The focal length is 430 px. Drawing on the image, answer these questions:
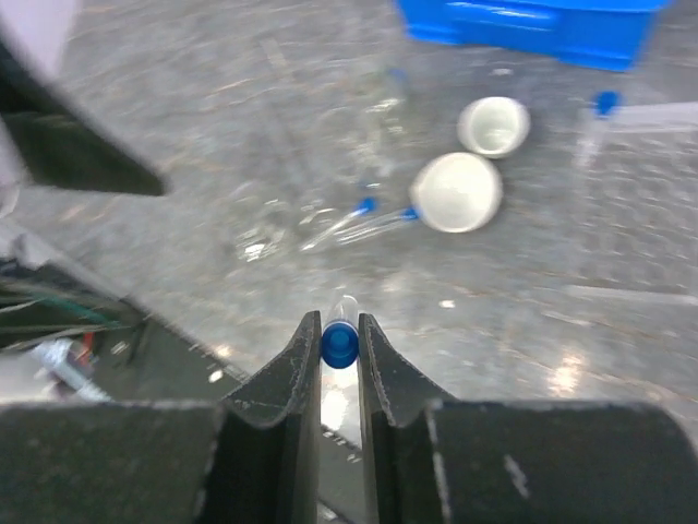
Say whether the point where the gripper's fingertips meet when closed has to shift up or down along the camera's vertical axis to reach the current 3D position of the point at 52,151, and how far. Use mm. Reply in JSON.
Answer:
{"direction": "up", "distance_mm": 80}

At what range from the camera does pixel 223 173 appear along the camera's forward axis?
0.468 m

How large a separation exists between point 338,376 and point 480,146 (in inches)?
9.19

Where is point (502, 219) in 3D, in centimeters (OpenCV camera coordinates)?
(12.8, -3.5, 35.0)

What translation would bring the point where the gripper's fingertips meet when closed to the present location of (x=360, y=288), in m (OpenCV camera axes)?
(0.014, 0.003, 0.244)

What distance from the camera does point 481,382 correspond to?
344 mm

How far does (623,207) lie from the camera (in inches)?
12.47

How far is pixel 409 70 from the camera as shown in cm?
39.4

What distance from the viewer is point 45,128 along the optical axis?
0.215 m

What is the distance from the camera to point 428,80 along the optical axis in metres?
0.386

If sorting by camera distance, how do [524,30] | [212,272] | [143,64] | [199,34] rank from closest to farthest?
1. [524,30]
2. [212,272]
3. [199,34]
4. [143,64]

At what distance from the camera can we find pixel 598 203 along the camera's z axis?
323 mm

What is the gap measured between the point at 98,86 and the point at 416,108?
445 millimetres

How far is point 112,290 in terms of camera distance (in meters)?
0.518

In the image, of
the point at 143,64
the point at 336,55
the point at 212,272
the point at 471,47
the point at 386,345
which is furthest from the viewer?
the point at 143,64

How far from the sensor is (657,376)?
11.77 inches

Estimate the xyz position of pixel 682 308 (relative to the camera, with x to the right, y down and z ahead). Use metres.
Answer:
(0.236, 0.032, 0.297)

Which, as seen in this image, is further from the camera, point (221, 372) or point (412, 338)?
point (221, 372)

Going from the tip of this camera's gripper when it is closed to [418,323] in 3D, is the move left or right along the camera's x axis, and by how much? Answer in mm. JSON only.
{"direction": "right", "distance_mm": 64}

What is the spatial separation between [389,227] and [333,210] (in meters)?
0.060

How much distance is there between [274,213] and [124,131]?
0.258 meters

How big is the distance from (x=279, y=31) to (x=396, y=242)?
10.66 inches

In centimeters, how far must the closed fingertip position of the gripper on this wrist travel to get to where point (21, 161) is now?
20.7

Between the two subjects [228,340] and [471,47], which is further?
[228,340]

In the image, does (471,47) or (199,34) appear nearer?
(471,47)

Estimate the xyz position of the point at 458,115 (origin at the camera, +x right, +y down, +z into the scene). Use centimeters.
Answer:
(9.8, -13.0, 37.2)
